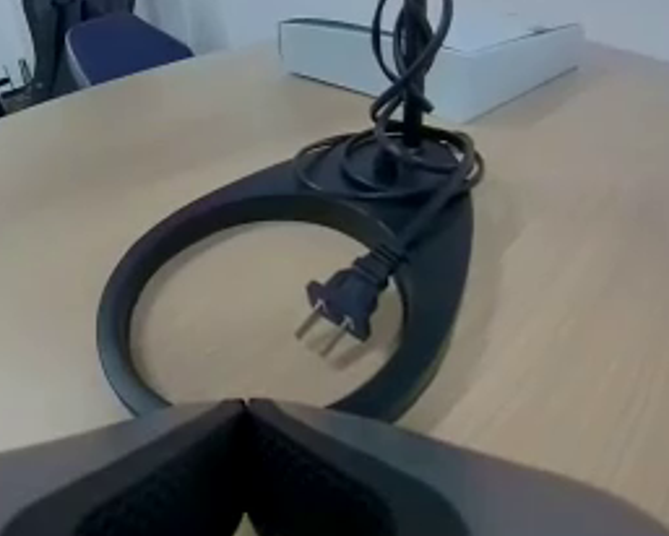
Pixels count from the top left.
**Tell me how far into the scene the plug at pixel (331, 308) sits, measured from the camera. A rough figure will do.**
151 mm.

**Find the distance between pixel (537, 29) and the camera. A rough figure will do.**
354 mm.

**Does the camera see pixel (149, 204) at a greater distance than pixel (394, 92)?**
Yes.

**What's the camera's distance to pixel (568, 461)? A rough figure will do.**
119 mm.

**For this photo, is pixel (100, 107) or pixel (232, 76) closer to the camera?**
Pixel (100, 107).

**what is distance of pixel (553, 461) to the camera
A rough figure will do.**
119 mm.

